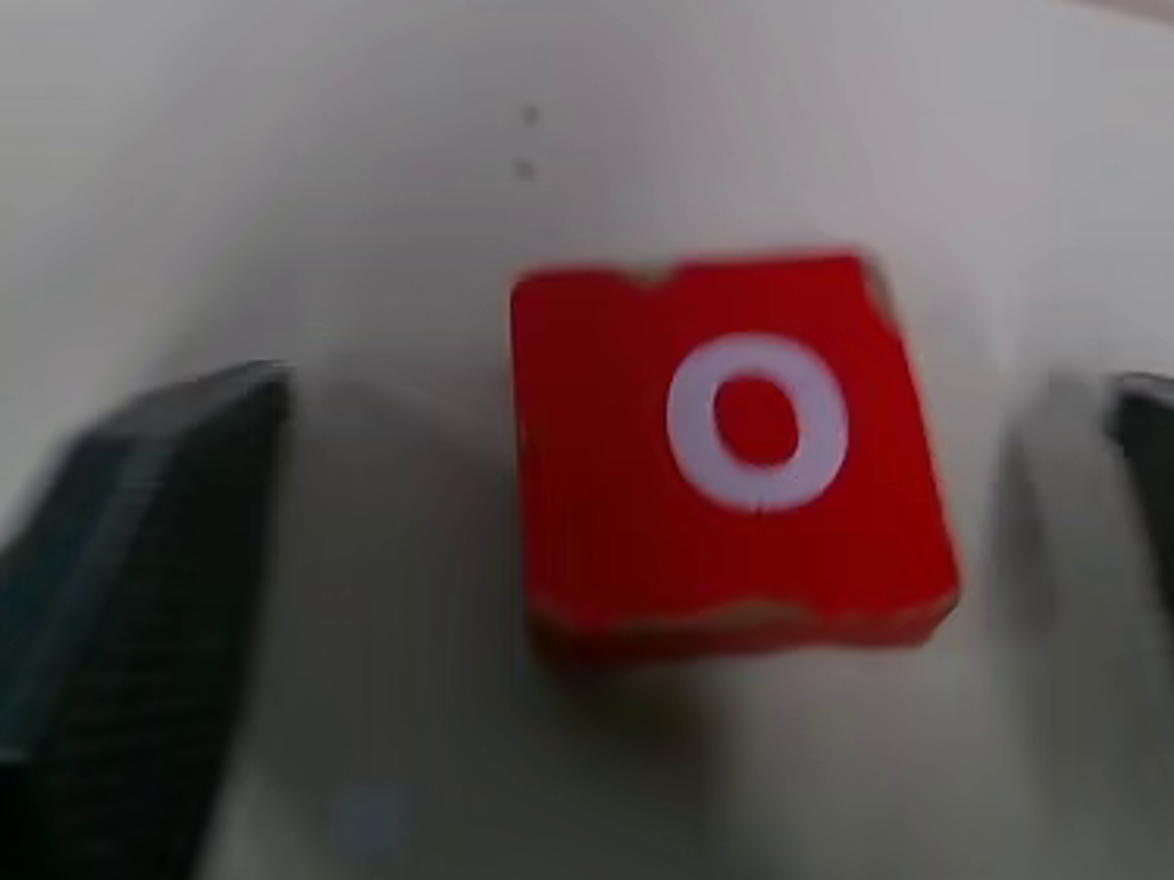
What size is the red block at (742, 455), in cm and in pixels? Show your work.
Real size ~ 3.0 cm
Edge pixels: (519, 469), (925, 444)
Apparent size = sqrt((925 - 519)**2 + (469 - 444)**2) = 407 px
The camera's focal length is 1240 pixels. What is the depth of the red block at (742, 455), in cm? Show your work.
Depth = focal length * real size / apparent size = 1240 * 3.0 / 407 = 9.1 cm
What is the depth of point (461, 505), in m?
0.10
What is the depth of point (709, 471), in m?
0.09
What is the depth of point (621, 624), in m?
0.09
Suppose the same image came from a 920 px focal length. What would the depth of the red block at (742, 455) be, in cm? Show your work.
Depth = focal length * real size / apparent size = 920 * 3.0 / 407 = 6.8 cm
